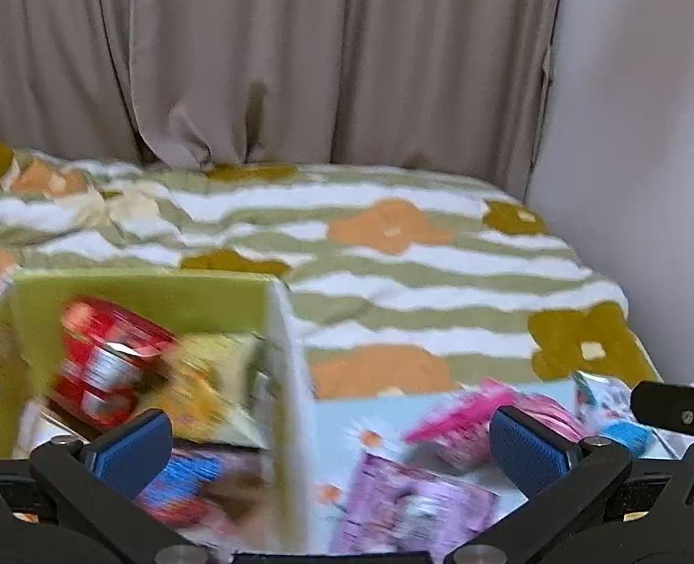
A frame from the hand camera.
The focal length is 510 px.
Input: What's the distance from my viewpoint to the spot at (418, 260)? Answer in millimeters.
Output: 1079
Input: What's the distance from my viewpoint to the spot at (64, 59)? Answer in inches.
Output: 47.0
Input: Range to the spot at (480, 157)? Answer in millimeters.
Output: 1626
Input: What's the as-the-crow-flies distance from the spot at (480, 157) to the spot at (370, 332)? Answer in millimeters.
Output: 987
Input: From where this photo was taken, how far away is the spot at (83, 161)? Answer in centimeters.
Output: 135.4
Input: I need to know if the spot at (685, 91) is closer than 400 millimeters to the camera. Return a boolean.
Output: False
